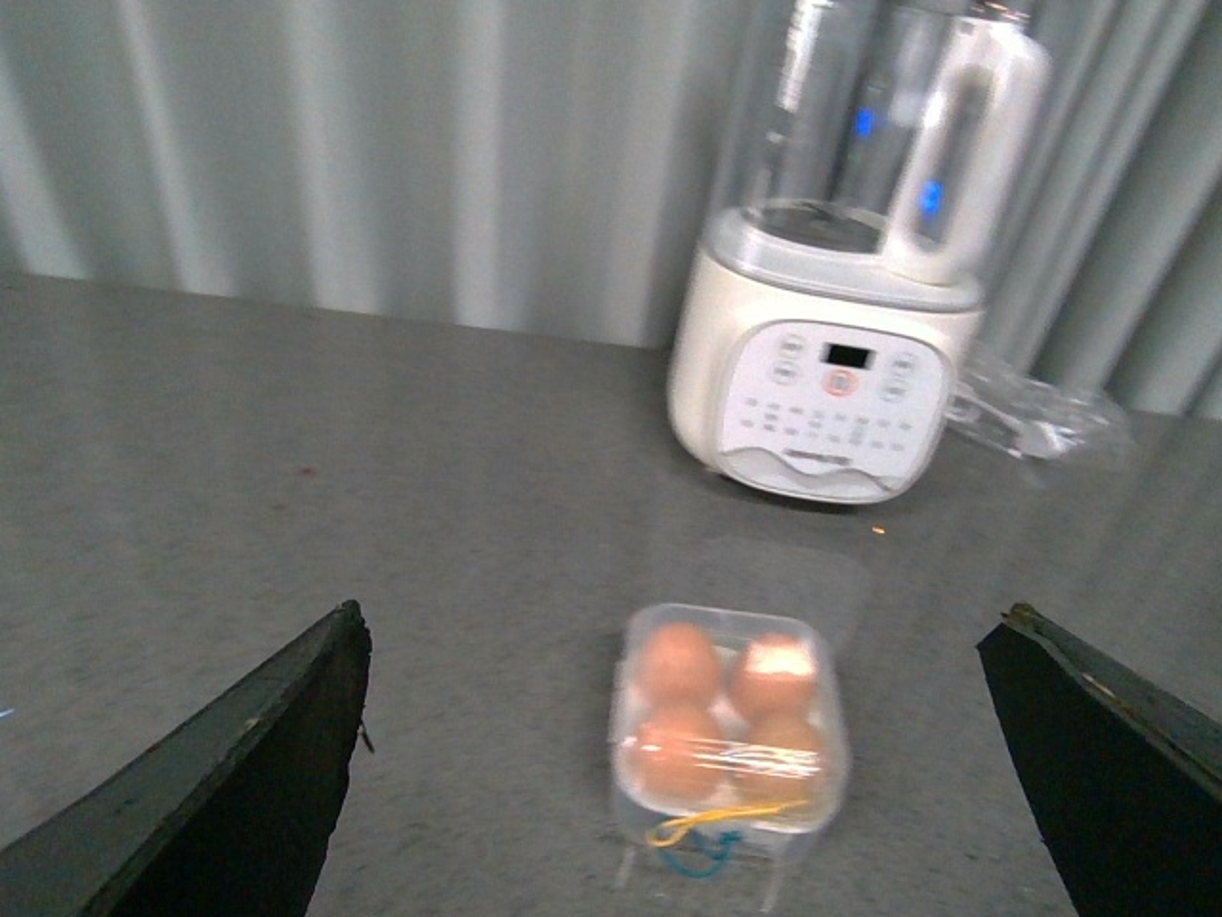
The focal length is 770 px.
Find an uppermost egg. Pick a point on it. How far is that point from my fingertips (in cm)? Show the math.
Where the fingertips would meet: pixel (677, 631), depth ≈ 10.2 cm
Uppermost egg: pixel (676, 660), depth ≈ 34.8 cm
Forward = object depth − fingertip depth = 34.8 − 10.2 = 24.6 cm
Right of the fingertips ≈ 2.1 cm
Down from the fingertips ≈ 6.5 cm
Straight-line distance = √(forward² + right² + down²) = √(24.6² + 2.1² + 6.5²) = 25.5 cm
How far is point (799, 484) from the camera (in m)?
0.544
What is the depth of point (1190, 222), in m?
0.683
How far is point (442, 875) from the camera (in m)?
0.309
